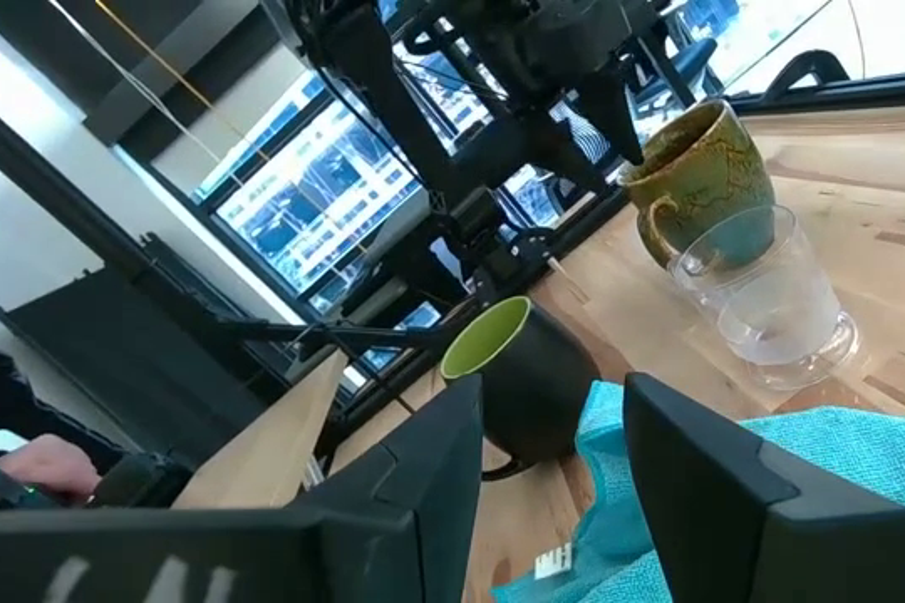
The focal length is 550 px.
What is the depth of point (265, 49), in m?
3.451
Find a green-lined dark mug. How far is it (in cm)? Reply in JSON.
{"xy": [515, 345], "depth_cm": 36.6}
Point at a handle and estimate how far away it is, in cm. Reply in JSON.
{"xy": [652, 228], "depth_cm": 40.8}
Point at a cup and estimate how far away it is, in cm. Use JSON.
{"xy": [701, 178], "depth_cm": 40.4}
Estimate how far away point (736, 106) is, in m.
0.733
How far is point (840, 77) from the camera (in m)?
0.607
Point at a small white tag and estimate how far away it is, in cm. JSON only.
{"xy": [555, 560], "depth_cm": 32.2}
